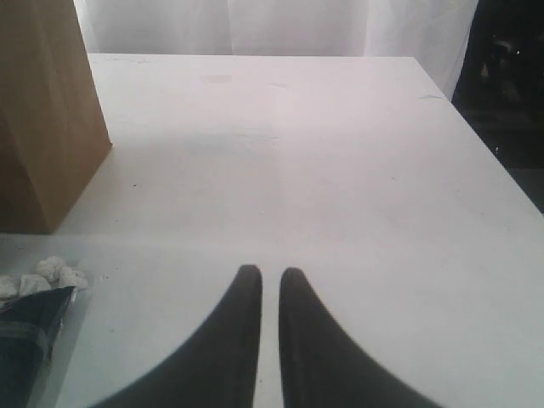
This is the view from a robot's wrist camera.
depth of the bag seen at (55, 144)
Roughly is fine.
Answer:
14 inches
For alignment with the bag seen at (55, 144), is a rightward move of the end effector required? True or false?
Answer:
false
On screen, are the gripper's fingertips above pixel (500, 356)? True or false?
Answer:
true
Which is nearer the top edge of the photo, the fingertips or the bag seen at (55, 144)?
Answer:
the bag seen at (55, 144)
